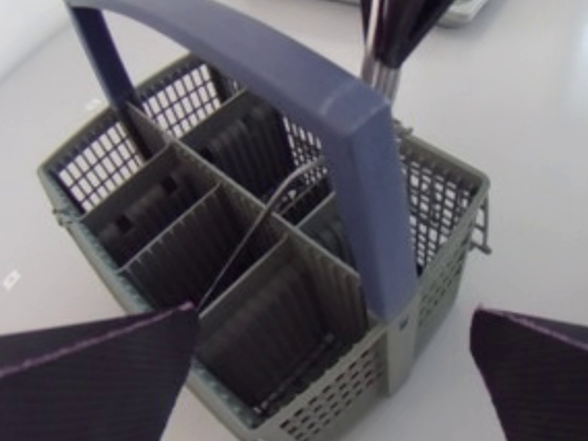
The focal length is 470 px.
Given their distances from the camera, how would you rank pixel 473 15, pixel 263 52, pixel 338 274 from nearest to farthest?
pixel 263 52 < pixel 338 274 < pixel 473 15

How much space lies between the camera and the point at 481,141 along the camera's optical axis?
1.192 ft

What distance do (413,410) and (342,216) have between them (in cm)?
17.5

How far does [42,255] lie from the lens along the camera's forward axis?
1.259 ft

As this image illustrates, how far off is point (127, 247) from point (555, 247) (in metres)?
0.284

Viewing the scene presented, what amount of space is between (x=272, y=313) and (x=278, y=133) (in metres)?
0.131

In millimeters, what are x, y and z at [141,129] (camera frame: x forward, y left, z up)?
(294, 101, 59)

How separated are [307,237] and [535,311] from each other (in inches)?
6.54

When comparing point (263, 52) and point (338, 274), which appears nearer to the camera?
point (263, 52)

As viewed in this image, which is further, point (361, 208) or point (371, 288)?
point (371, 288)

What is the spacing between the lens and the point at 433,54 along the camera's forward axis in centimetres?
44.4

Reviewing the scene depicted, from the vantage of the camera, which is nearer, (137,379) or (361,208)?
(137,379)

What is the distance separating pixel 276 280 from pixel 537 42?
408 mm

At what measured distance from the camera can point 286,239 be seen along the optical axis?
8.22 inches

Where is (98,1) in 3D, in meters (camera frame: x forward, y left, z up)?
(0.169, 0.084, 0.090)

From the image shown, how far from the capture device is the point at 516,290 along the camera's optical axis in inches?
11.17

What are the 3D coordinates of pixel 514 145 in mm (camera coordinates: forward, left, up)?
(355, -182, 61)

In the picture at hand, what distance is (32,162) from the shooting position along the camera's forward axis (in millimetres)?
469

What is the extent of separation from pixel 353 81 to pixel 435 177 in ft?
0.410

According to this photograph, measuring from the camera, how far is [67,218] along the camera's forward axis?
241mm

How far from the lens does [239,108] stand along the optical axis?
280 mm

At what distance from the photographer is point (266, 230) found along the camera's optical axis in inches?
8.90

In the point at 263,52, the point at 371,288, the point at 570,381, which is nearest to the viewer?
the point at 570,381
